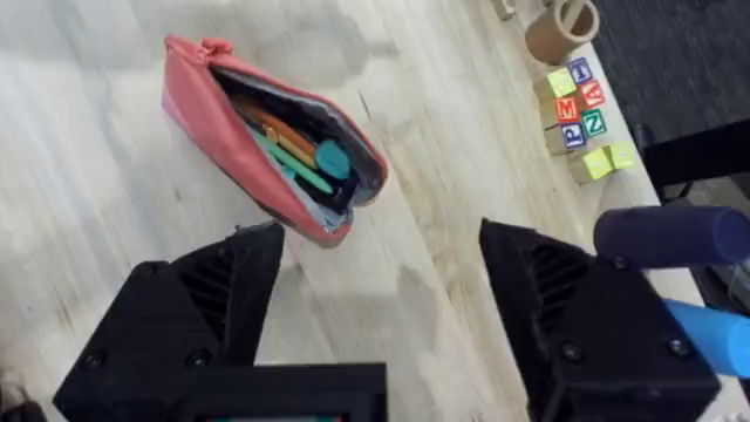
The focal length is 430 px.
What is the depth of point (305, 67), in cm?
45.6
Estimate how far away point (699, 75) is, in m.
1.739
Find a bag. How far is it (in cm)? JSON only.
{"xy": [192, 100], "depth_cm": 36.3}
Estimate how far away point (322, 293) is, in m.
0.438
